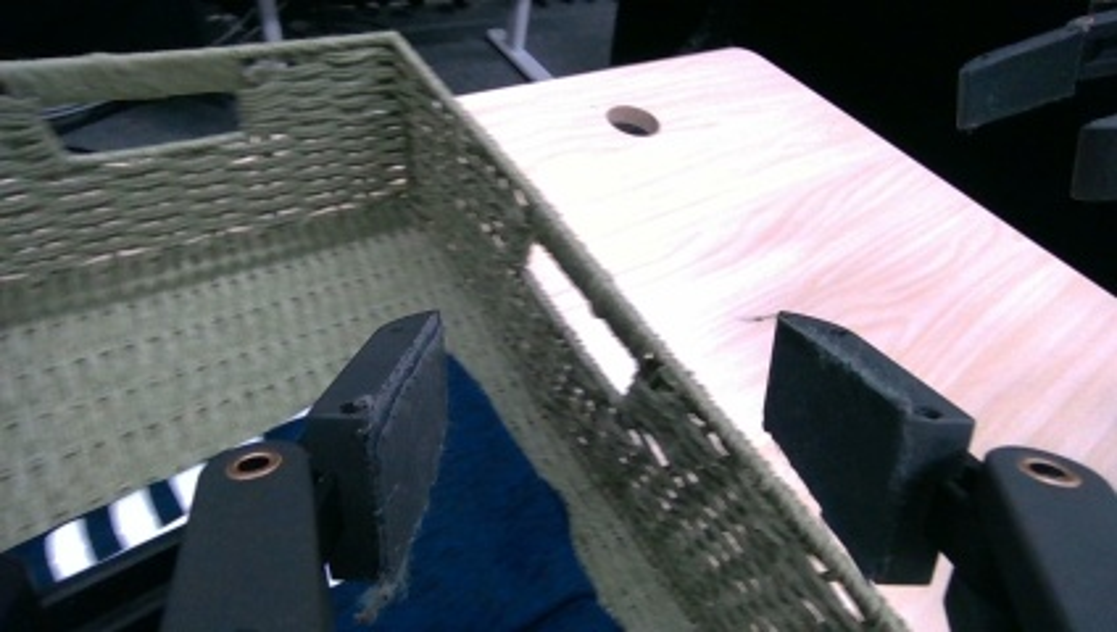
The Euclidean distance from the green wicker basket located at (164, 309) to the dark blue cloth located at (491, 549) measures 22 centimeters.
